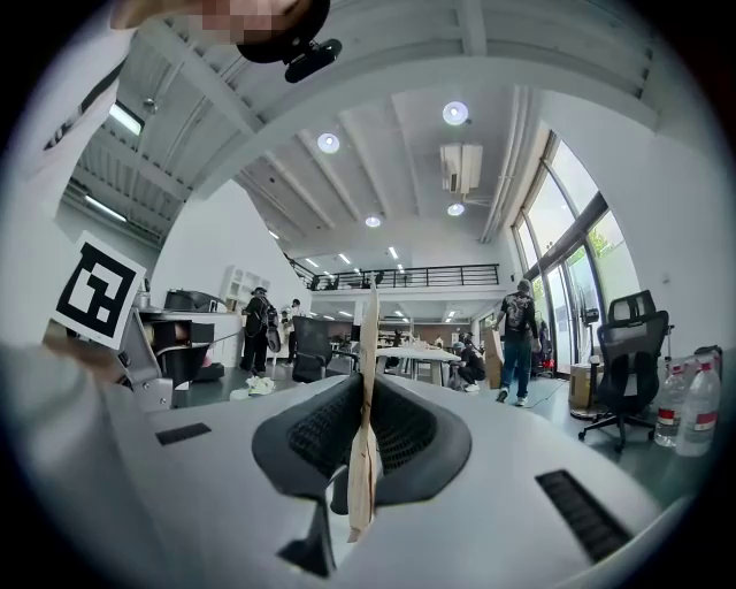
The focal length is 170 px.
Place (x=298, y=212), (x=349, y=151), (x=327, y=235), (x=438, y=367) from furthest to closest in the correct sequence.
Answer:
(x=327, y=235) → (x=298, y=212) → (x=349, y=151) → (x=438, y=367)

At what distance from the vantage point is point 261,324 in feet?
8.580

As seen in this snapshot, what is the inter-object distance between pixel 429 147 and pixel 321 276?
685.0cm

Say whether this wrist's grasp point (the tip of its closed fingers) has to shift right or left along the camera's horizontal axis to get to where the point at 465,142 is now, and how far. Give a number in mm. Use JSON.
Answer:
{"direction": "right", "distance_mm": 2394}

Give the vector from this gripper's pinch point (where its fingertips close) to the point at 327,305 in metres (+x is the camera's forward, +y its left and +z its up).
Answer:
(7.731, 1.910, -0.601)

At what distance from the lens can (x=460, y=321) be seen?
22.971 ft

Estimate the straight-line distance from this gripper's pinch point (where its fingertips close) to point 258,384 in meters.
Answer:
0.991

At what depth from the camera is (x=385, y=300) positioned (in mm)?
6400

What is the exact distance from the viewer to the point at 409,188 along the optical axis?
18.029ft

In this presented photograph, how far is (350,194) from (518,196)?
18.268ft

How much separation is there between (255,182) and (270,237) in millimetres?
3553

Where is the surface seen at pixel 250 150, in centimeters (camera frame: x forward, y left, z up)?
(117.3, 112.1, 133.4)

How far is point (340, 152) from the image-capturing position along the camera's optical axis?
4554 mm

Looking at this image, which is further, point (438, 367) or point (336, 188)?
point (336, 188)

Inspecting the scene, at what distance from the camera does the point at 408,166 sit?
15.420 feet

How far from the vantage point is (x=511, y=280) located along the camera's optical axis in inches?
165.52

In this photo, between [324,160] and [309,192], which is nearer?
[324,160]

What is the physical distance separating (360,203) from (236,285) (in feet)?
18.260

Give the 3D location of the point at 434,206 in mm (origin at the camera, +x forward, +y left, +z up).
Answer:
(5891, -2438, 3170)

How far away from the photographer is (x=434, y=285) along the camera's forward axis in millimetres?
5759

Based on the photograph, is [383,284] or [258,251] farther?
[383,284]

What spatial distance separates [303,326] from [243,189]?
365.6 centimetres

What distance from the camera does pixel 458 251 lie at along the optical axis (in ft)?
18.877

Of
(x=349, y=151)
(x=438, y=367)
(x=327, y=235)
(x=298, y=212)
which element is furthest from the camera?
(x=327, y=235)

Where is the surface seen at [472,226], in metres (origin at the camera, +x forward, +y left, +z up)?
(5.722, -3.864, 2.443)

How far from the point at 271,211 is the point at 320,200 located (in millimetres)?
2192

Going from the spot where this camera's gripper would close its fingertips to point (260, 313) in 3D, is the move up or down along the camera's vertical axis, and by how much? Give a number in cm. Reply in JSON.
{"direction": "down", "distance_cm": 32.1}
